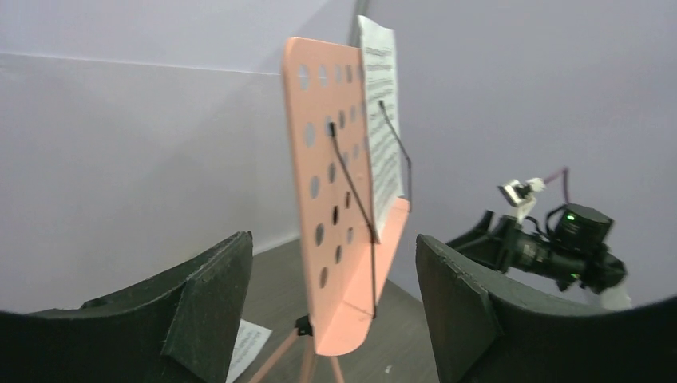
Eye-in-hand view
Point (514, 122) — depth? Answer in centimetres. ~83 cm
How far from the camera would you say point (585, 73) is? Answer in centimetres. ~72 cm
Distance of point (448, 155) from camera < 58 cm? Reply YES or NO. NO
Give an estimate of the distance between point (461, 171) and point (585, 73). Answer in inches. ~14 in
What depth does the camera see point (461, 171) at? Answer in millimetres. ~950 mm
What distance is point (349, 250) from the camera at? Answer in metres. ~0.39 m
